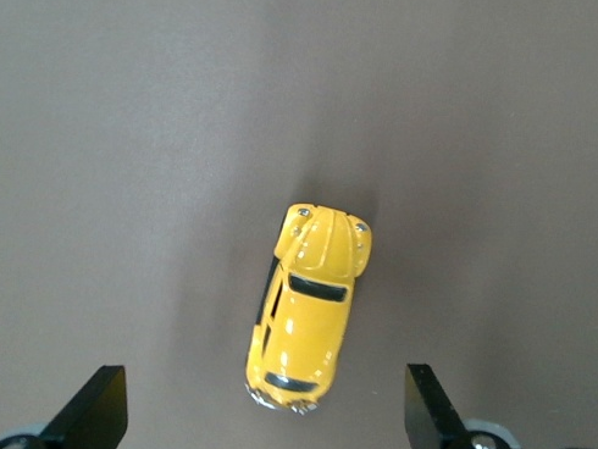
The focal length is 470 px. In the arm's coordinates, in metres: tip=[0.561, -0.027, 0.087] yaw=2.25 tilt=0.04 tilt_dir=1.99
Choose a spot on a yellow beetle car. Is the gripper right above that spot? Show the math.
Yellow beetle car: at (324, 244)
Where the gripper would land: (269, 308)
Offset right in the image: about 0.027 m
Offset up in the image: about 0.031 m
Image right, in the arm's axes = (cos(yaw), sin(yaw)) = (cos(2.25), sin(2.25)) = (-0.628, 0.778)
Image up, in the arm's axes = (-sin(yaw), cos(yaw)) = (-0.778, -0.628)
Move = offset right * image right + offset up * image up = 0.027 * (-0.628, 0.778) + 0.031 * (-0.778, -0.628) = (-0.041, 0.002) m
Goal = tip + move = (0.561, -0.027) + (-0.041, 0.002) = (0.520, -0.025) m
Distance to move = sqrt((-0.041)^2 + 0.002^2) = 0.041 m
Lined up (within 0.02 m)? 0.041 >= 0.02, so no
